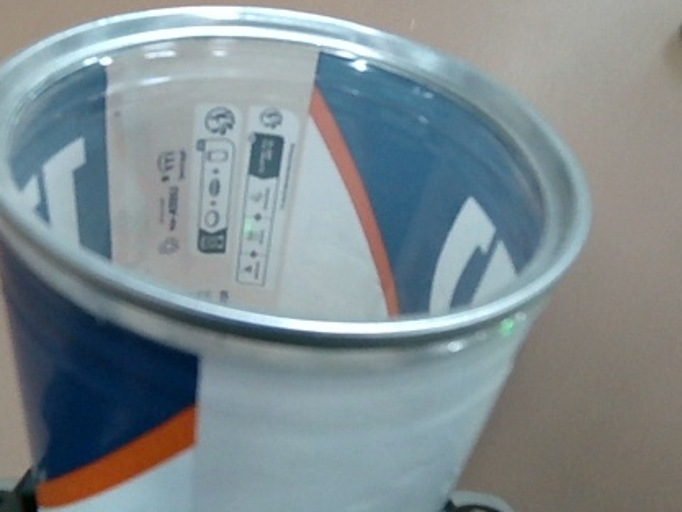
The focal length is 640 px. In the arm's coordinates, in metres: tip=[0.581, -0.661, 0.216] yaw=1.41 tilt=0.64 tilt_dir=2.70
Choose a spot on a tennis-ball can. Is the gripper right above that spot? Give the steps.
Tennis-ball can: pixel (272, 323)
Spot straight below the gripper: (236, 469)
Gap right in the image ≈ -0.010 m, after correcting for the viewing angle (in raw pixels, the point is right of the landing spot)
Gap up in the image ≈ -0.002 m
Image right, in the arm's axes = (cos(yaw), sin(yaw)) = (cos(1.41), sin(1.41)) = (0.160, 0.987)
Image up, in the arm's axes = (-sin(yaw), cos(yaw)) = (-0.987, 0.160)
Move = gap right × image right + gap up × image up = -0.010 × (0.160, 0.987) + (-0.002) × (-0.987, 0.160) = (0.000, -0.010) m
Goal = tip + move = (0.581, -0.661) + (0.000, -0.010) = (0.581, -0.671) m
Length of the move = √(0.000² + (-0.010)²) = 0.010 m
Lined up (within 0.02 m)? 0.010 < 0.02, so yes
